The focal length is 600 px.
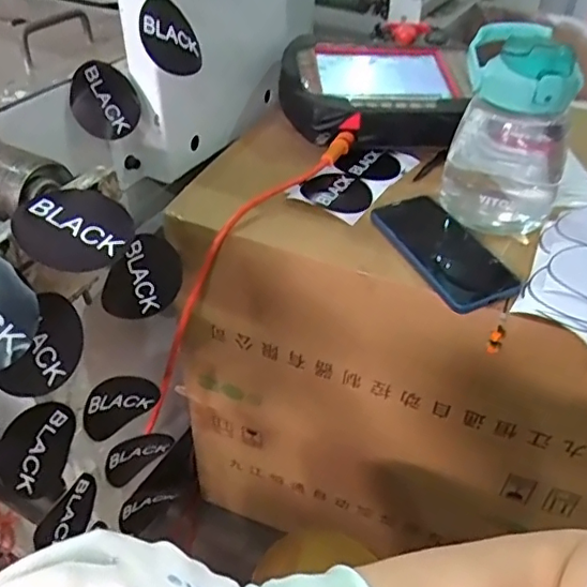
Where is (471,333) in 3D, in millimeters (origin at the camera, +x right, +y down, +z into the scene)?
(167, 38, 563)

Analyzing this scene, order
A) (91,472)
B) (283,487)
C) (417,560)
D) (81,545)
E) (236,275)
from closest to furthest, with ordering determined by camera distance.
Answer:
(81,545), (417,560), (91,472), (236,275), (283,487)

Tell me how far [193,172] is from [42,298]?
0.373 metres

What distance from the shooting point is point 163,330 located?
0.842 m

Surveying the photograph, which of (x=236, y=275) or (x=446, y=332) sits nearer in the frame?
(x=446, y=332)

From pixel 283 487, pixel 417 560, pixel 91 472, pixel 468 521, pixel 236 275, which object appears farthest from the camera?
pixel 283 487

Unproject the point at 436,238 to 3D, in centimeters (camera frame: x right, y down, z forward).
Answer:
(16.5, -6.4, 69.3)

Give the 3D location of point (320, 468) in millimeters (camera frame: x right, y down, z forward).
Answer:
(38, 246, 843)

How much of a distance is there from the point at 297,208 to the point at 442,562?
16.06 inches

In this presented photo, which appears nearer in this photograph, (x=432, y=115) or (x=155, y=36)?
(x=155, y=36)

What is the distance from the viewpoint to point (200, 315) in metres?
0.713

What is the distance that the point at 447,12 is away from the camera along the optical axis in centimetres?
113.9

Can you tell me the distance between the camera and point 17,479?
46.4 cm

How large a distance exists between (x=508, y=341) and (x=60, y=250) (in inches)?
15.64

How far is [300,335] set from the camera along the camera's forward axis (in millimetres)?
665

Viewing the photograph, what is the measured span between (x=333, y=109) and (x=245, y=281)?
0.231 metres

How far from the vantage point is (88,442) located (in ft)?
1.784

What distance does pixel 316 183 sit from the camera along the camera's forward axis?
69.1 centimetres

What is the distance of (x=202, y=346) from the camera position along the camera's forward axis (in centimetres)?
74.0

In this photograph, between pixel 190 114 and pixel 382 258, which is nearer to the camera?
pixel 382 258

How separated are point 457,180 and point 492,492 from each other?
1.195 ft

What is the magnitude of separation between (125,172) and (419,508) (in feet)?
1.860

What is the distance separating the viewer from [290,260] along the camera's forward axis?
61.0cm
